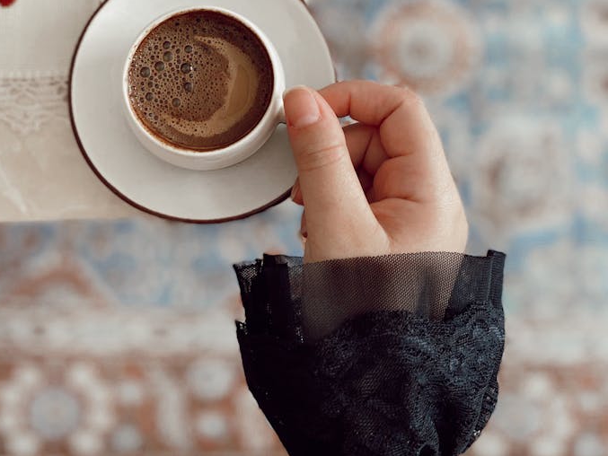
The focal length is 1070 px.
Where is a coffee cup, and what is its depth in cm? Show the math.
Pixel: (202, 87)
Opposite edges: (163, 15), (242, 161)
Size in the image = sqrt((242 - 163)^2 + (161 - 15)^2) = 166 px
Actual size ≈ 7.0 cm
Depth = focal length * actual size / size in the image = 1070 * 7.0 / 166 = 45.1 cm
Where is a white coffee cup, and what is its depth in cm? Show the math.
Pixel: (231, 149)
Opposite edges: (141, 142), (283, 72)
Size in the image = sqrt((283 - 141)^2 + (142 - 72)^2) = 158 px
Actual size ≈ 6.6 cm
Depth = focal length * actual size / size in the image = 1070 * 6.6 / 158 = 44.7 cm
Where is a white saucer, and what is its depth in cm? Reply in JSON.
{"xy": [107, 89], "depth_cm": 47.1}
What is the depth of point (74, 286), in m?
0.54
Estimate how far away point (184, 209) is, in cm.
46.3
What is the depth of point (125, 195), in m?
0.46
